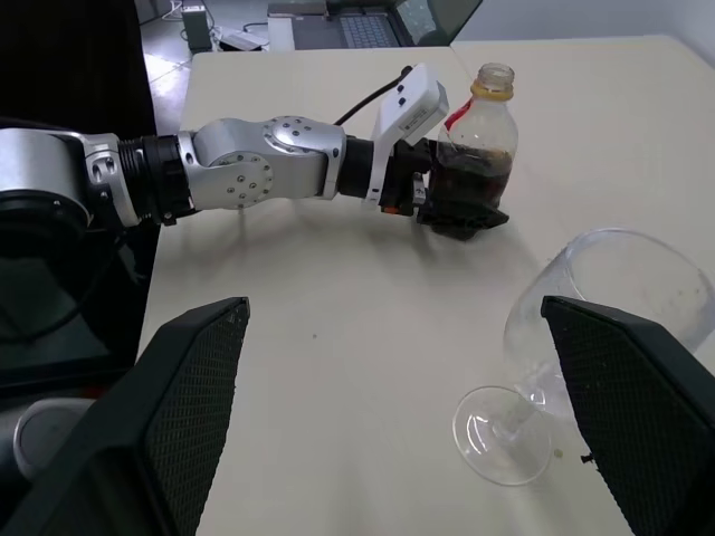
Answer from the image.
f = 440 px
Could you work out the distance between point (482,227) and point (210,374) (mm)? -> ~354 millimeters
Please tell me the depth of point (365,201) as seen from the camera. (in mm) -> The depth is 369 millimeters.
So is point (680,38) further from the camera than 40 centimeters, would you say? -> Yep
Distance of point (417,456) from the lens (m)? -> Somewhere near 0.291 meters.
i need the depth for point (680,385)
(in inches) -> The depth is 2.5 inches.
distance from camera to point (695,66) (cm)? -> Around 66.4 centimeters.
